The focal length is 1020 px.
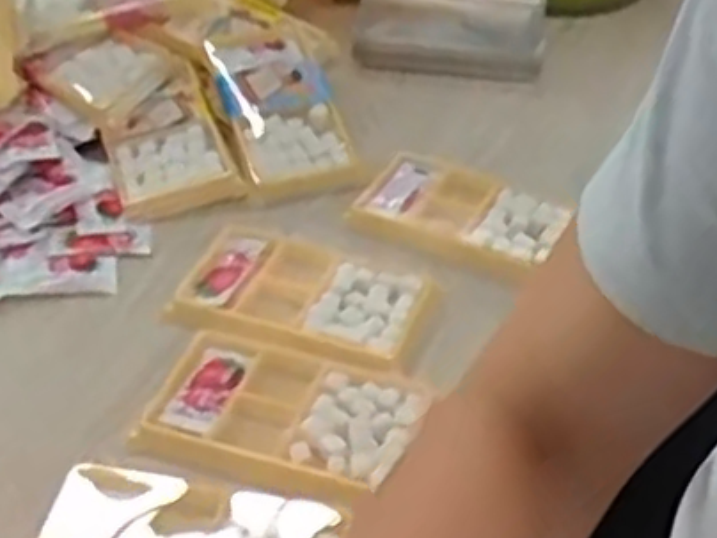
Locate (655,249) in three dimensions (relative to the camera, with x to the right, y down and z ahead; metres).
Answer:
(0.088, -0.006, 0.296)

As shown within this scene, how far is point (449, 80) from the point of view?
0.77 meters

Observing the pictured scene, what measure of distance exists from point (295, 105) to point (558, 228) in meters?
0.19

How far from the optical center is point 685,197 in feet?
0.95

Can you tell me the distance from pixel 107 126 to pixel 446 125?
0.23 meters

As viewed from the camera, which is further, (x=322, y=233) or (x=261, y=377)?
(x=322, y=233)

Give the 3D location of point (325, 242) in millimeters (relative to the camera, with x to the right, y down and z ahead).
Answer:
(-19, -16, 607)

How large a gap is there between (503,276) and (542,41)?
11.28 inches

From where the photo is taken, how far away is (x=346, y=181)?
2.149 ft

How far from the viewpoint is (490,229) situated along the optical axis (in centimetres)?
61.4

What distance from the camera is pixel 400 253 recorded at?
0.60 m

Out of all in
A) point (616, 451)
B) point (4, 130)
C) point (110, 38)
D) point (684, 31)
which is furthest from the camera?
point (110, 38)

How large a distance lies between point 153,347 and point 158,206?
11.2cm

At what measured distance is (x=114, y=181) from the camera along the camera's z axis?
637mm

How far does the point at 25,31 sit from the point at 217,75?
0.436 ft

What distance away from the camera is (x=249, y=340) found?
535 mm

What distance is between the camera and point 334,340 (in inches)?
21.19

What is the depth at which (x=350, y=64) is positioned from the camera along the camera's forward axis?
770 millimetres

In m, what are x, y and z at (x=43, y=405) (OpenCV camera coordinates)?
(-0.157, 0.068, 0.523)

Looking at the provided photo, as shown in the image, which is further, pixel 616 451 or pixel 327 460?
pixel 327 460

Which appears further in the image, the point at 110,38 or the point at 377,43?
the point at 377,43

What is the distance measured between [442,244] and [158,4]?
0.29 meters

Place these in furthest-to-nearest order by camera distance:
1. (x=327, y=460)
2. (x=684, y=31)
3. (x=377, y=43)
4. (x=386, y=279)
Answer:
(x=377, y=43) > (x=386, y=279) > (x=327, y=460) > (x=684, y=31)
